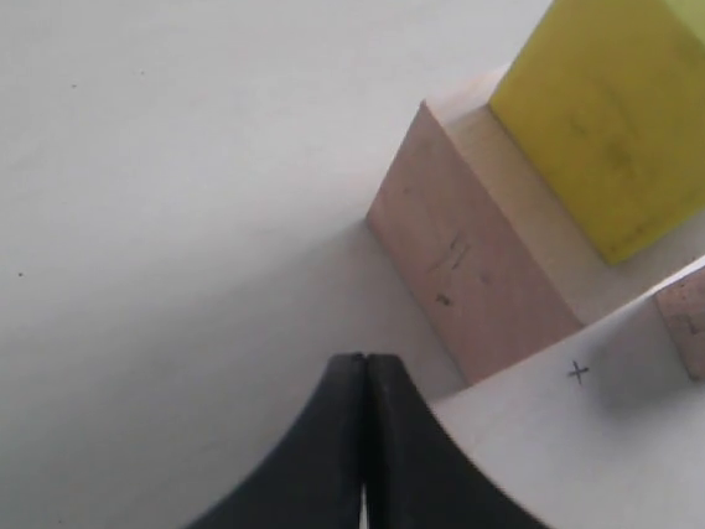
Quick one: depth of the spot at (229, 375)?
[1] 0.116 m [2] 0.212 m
2
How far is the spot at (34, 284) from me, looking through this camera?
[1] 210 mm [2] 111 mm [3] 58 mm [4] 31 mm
1
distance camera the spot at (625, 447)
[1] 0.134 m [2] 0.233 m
2
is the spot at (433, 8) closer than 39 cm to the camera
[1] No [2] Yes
2
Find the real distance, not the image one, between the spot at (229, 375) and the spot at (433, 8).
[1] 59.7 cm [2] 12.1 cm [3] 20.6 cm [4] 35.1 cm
3
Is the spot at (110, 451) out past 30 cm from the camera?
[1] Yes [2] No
2
